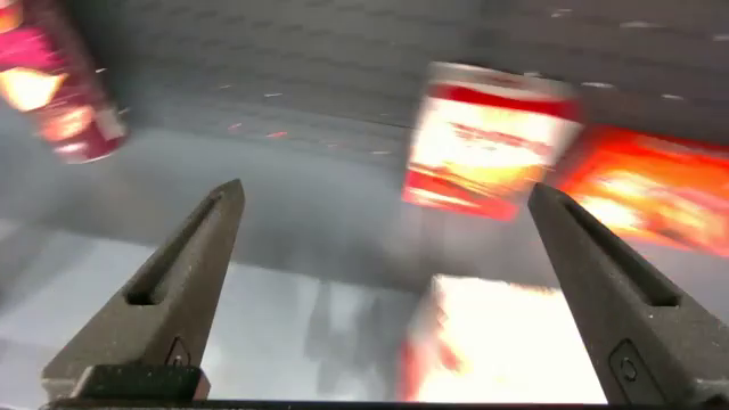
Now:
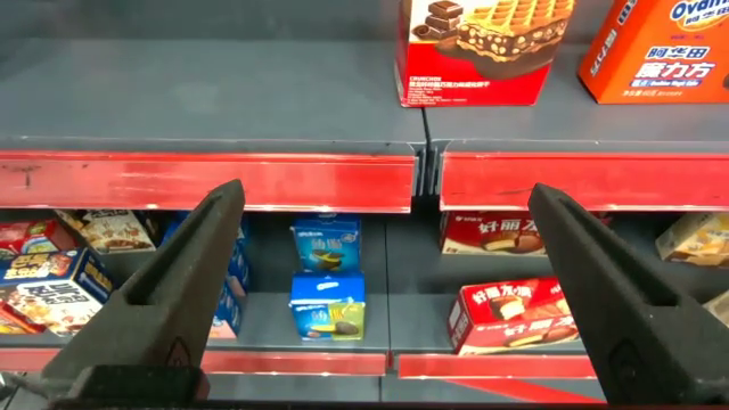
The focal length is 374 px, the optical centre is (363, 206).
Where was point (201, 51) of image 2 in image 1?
[219, 302]
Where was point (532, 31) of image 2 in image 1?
out of view
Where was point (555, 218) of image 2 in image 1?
on the gripper
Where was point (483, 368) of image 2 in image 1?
out of view
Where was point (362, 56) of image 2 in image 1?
[372, 337]
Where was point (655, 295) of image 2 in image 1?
on the gripper
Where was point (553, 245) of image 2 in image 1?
on the gripper
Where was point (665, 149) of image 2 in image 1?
out of view
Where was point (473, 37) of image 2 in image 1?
out of view
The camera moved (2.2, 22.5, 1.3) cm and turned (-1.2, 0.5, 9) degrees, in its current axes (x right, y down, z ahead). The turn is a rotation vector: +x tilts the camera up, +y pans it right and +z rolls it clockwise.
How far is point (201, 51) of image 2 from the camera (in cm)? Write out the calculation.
Same point in image 1: (219, 302)
Lens distortion: small
With the camera's turn undone = (219, 302) rotated by (1.2, -0.5, -9) degrees = (232, 316)
Parallax in y = 316 − 51 = 265 px
Pixels from centre = 316 − 206 = 110 px
Depth = (focal length × move down − pixels from centre × move ahead) / parallax = (374 × 22.5 − 110 × 1.3) / 265 = (8415 − 143) / 265 = 8272 / 265 = 31.2 cm
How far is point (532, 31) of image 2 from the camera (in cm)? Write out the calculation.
Same point in image 1: out of view, so can't triangulate
Depth ≈ 21.7 cm
